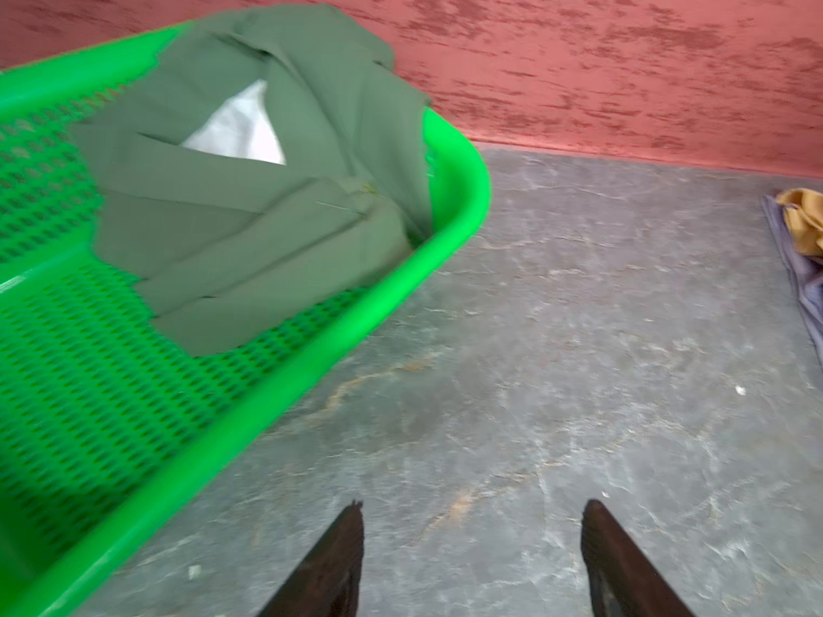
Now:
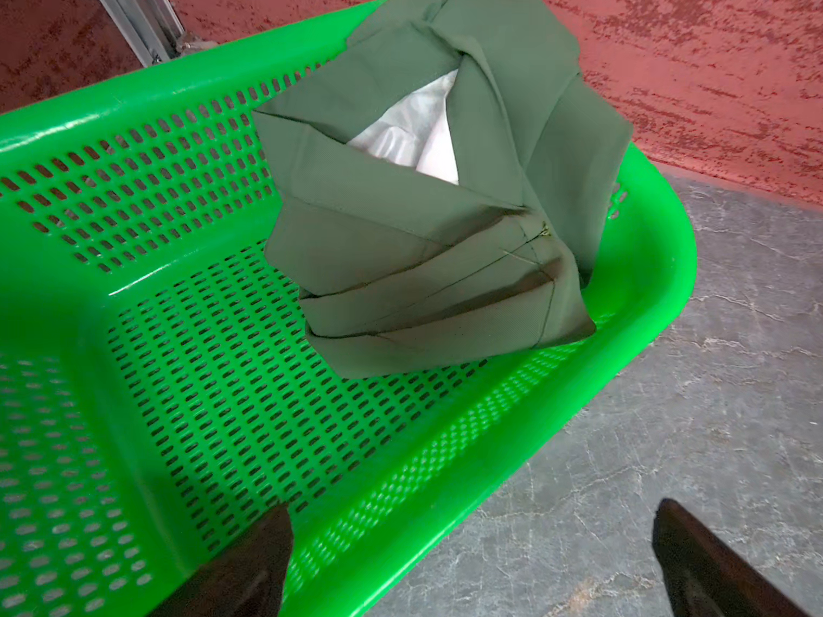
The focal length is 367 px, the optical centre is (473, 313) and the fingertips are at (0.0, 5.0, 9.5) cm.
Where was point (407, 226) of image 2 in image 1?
[235, 203]
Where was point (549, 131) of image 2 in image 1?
[365, 115]
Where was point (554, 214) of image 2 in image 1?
[385, 182]
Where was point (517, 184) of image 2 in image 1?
[342, 159]
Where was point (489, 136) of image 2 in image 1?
[306, 121]
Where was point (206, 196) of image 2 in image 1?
[31, 217]
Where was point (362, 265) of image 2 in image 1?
[191, 242]
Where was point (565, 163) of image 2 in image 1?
[383, 138]
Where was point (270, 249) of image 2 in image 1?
[100, 245]
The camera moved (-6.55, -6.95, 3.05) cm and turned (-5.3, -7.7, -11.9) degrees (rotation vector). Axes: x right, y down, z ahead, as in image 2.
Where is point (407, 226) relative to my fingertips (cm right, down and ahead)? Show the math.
In image 1: (235, 203)
Lens distortion: small
Corrected for the turn = (235, 203) rotated by (5.3, 7.7, 11.9) degrees = (322, 133)
Parallax in y = 133 - 226 = -93 px
Pixels from centre = 133 - 313 = -180 px
Depth = (focal length * move down - pixels from centre * move ahead) / parallax = (367 * (-6.95) - (-180) * 3.05) / (-93) = (-2550.65 - (-549)) / (-93) = -2001.65 / (-93) = 21.5 cm
Right of the camera ≈ -3.8 cm
Down from the camera ≈ -4.8 cm
Offset = (right, down, depth) - fingertips = (-3.8, -4.8, 21.5) - (0.0, 5.0, 9.5) = (-3.8, -9.8, 12.0) cm
Between the fingers? no
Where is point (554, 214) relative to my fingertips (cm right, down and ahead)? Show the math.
In image 1: (385, 182)
Lens distortion: small
Corrected for the turn = (385, 182) rotated by (5.3, 7.7, 11.9) degrees = (466, 134)
Parallax in x = 466 - 554 = -88 px
Pixels from centre = 466 - 473 = -7 px
Depth = (focal length * move right - pixels from centre * move ahead) / parallax = (367 * (-6.55) - (-7) * 3.05) / (-88) = (-2403.85 - (-21.35)) / (-88) = -2382.5 / (-88) = 27.1 cm
Right of the camera ≈ 6.0 cm
Down from the camera ≈ -6.8 cm
Offset = (right, down, depth) - fingertips = (6.0, -6.8, 27.1) - (0.0, 5.0, 9.5) = (6.0, -11.8, 17.6) cm
Between the fingers? no
